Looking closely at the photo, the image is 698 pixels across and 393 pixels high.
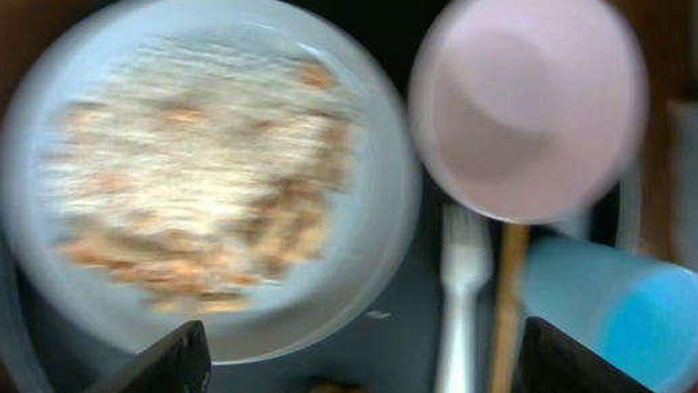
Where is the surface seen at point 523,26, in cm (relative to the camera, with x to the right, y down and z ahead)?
(9.6, -9.3, 23.3)

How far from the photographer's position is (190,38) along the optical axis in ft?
0.69

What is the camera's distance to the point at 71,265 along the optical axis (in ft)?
0.71

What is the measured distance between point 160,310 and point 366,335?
122 millimetres

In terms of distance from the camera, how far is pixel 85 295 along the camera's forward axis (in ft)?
0.72

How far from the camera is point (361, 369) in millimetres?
282

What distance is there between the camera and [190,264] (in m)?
0.23

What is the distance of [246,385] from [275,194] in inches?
4.94

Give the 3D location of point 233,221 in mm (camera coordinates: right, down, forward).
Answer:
(-58, 12, 222)

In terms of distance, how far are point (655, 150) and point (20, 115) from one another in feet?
1.24

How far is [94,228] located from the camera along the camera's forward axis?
8.43 inches

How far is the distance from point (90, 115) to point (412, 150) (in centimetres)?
16.4

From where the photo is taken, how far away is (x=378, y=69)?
241mm

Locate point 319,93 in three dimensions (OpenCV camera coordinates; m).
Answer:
(-0.015, -0.054, 0.230)

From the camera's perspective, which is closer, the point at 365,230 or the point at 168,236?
the point at 168,236

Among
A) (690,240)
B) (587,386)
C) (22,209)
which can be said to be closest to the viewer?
(587,386)

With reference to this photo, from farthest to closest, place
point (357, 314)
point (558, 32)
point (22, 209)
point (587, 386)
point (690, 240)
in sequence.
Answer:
point (690, 240) > point (357, 314) > point (558, 32) > point (22, 209) > point (587, 386)

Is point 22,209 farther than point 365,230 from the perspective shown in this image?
No

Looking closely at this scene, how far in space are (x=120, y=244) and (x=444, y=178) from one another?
162mm

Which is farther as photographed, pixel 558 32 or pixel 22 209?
pixel 558 32

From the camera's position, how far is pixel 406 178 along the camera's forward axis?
0.24 metres

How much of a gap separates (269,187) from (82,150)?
0.09 m

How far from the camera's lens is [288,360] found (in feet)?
0.88
